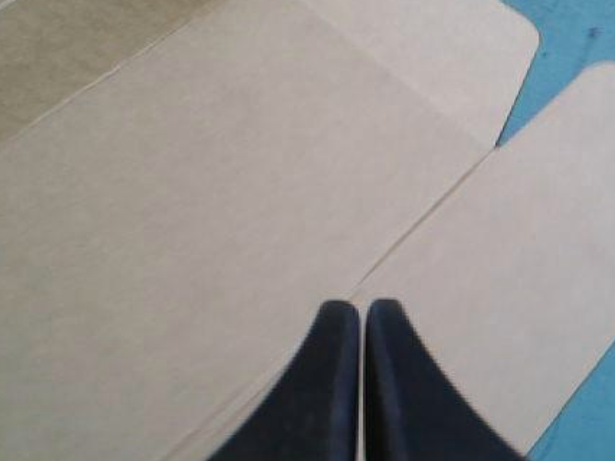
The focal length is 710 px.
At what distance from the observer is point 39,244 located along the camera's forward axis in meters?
0.340

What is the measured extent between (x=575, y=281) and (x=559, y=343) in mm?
33

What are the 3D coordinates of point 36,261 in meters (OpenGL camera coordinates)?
(-0.123, -0.013, -0.336)

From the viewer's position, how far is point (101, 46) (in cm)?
39.8

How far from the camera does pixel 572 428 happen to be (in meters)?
0.304

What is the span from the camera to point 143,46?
399mm

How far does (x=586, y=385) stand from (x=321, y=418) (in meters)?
0.263

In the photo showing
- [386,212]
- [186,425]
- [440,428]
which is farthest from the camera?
[386,212]

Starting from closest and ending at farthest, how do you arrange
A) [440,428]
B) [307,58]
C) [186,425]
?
1. [440,428]
2. [186,425]
3. [307,58]

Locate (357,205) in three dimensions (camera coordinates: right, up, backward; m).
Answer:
(0.025, 0.012, -0.353)

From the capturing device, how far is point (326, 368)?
9.6 centimetres

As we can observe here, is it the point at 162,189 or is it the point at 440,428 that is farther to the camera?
the point at 162,189

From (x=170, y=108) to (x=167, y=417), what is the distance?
159 millimetres

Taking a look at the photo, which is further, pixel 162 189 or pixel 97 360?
pixel 162 189

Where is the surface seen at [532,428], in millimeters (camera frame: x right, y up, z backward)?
(94, -83, -304)

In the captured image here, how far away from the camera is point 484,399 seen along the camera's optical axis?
30.9cm

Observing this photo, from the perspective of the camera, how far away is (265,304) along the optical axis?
32.7 cm

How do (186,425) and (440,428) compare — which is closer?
(440,428)

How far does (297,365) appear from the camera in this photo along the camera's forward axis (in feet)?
0.321

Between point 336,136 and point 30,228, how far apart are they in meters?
0.154

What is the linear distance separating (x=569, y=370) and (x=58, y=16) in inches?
12.95

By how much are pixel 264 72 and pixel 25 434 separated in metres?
0.210

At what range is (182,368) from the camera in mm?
313
